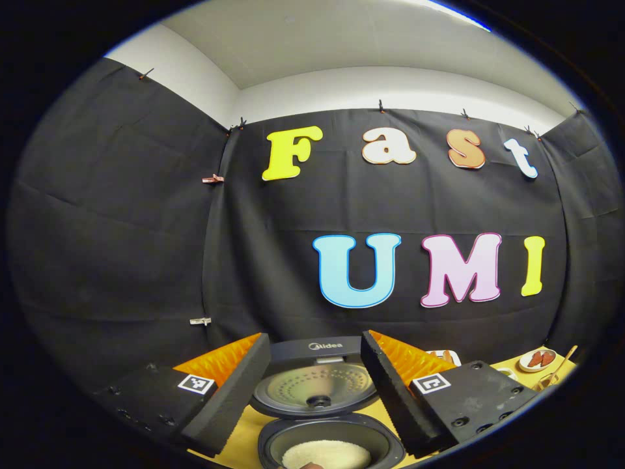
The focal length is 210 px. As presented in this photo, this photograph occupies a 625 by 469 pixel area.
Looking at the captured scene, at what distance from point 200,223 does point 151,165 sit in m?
0.393

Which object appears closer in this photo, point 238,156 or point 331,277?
point 331,277

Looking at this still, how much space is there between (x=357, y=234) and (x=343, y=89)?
3.769 feet

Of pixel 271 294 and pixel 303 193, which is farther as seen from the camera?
pixel 303 193

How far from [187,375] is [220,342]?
2.994 ft

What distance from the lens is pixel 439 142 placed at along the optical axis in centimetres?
74.3

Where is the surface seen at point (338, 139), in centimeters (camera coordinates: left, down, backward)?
(-12.4, -52.8, -91.9)

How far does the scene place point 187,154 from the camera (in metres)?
0.797

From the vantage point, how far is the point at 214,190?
977mm

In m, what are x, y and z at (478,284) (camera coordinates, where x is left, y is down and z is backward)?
(-0.630, 0.212, -0.584)

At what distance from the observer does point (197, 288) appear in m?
0.790

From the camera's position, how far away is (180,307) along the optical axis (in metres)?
0.674

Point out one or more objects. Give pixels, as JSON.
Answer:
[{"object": "open rice cooker", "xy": [325, 417]}, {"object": "wooden table", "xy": [247, 433]}]

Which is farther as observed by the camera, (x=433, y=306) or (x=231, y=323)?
(x=231, y=323)

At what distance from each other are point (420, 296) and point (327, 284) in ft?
1.167

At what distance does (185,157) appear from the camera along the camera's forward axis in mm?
791

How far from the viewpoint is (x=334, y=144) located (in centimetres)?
91.9

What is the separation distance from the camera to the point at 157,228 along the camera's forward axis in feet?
2.086
